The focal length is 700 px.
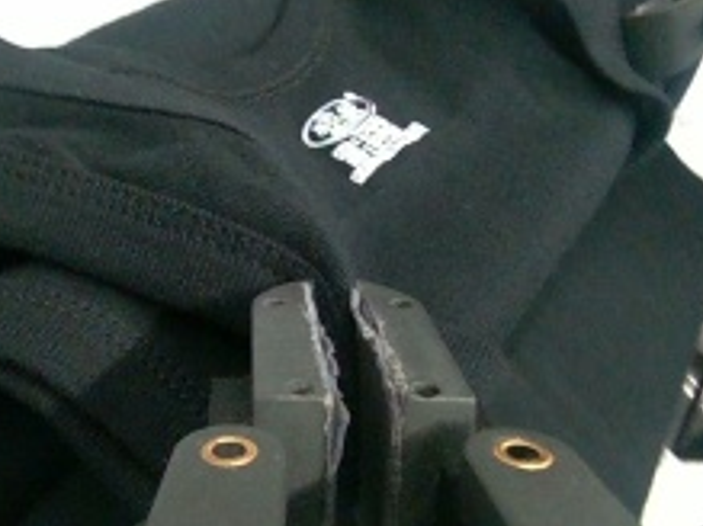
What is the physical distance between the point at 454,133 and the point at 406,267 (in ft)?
0.160

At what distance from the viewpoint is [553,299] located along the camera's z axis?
23.3cm

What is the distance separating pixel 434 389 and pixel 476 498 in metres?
0.015

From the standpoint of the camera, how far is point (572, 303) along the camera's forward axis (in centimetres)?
23.8

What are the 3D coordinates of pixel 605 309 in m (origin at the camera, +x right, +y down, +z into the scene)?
(0.084, 0.016, 0.245)

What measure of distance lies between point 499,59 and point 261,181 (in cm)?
10.8

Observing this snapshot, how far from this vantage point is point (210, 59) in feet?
0.565

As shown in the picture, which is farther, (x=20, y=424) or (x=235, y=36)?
(x=235, y=36)

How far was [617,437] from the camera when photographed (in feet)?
0.712

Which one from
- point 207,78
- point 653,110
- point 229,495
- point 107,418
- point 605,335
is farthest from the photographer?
point 605,335

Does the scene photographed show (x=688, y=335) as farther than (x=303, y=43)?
Yes

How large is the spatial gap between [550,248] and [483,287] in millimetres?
30

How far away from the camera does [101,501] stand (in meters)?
0.100

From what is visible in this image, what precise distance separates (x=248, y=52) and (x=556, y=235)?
0.284ft

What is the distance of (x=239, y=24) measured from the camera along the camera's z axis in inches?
7.18

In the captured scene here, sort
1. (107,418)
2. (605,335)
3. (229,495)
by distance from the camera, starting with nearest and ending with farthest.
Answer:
(229,495) < (107,418) < (605,335)

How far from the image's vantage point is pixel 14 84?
107 millimetres

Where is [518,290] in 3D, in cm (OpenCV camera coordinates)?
(3.4, 0.6, 14.9)

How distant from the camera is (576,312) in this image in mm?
236

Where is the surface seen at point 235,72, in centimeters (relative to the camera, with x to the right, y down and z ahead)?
(-2.8, -4.6, 16.9)

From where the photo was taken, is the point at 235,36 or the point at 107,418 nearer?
the point at 107,418

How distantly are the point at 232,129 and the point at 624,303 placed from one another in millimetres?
182

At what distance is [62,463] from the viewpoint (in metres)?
0.098
